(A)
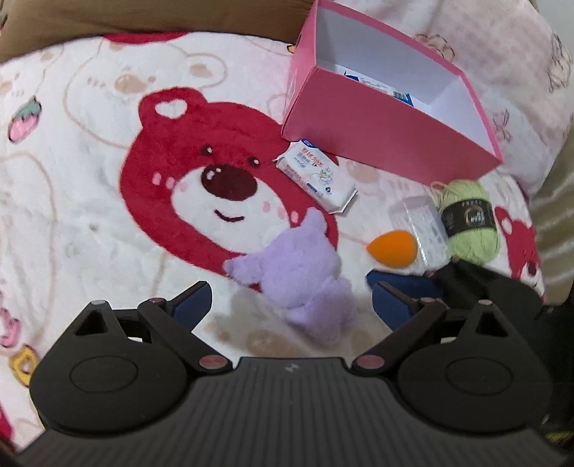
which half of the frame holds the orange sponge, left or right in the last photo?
Right

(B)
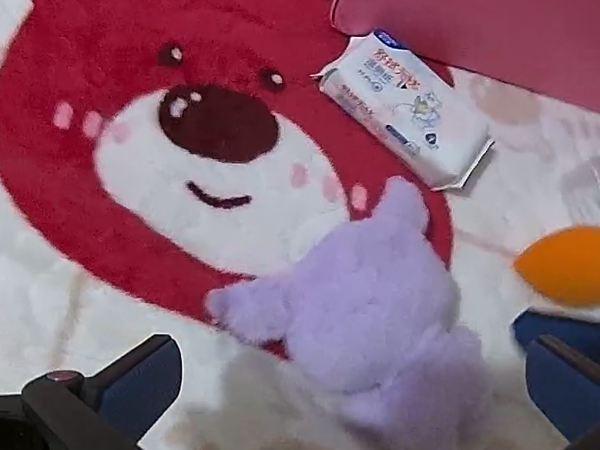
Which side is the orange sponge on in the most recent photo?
Right

